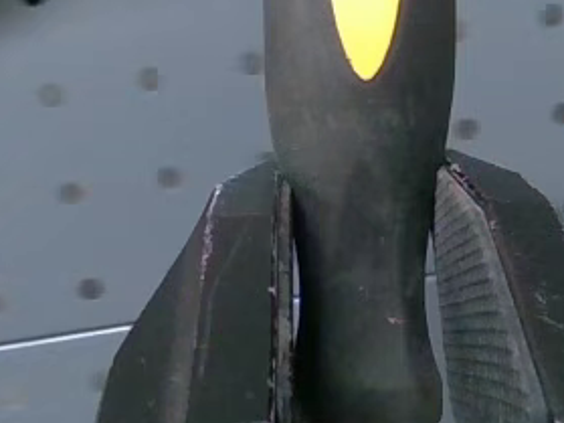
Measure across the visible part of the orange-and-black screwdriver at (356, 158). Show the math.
True size ~ 1.9 cm
Edge pixels: (277, 158), (443, 158)
Size in the image = 443 - 277 = 166 px
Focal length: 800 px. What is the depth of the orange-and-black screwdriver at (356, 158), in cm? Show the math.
Distance from the camera = focal length * true size / size in the image = 800 * 1.9 / 166 = 9.2 cm
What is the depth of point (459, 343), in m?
0.085
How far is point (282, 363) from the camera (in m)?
0.066
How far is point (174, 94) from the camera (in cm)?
21.5
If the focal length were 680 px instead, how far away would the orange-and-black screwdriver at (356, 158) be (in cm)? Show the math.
Distance from the camera = focal length * true size / size in the image = 680 * 1.9 / 166 = 7.8 cm
